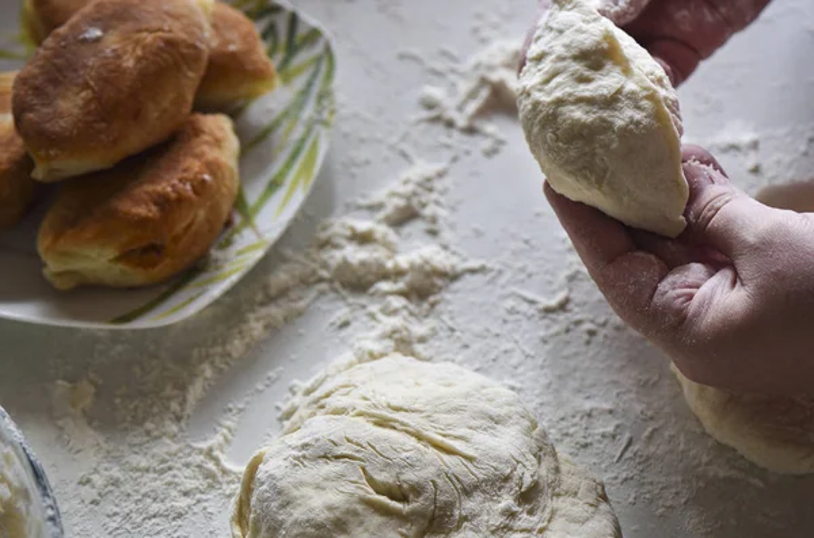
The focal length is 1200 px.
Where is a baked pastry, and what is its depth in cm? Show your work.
Location: (144, 212)
Endpoints: (45, 275), (239, 151)
Size in pixels = √((239 − 45)² + (275 − 151)²) = 230 px
True size ≈ 10.0 cm
Depth = focal length × true size / size in pixels = 1200 × 10.0 / 230 = 52.2 cm
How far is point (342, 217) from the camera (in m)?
0.581
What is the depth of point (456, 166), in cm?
59.9
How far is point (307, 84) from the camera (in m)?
0.600
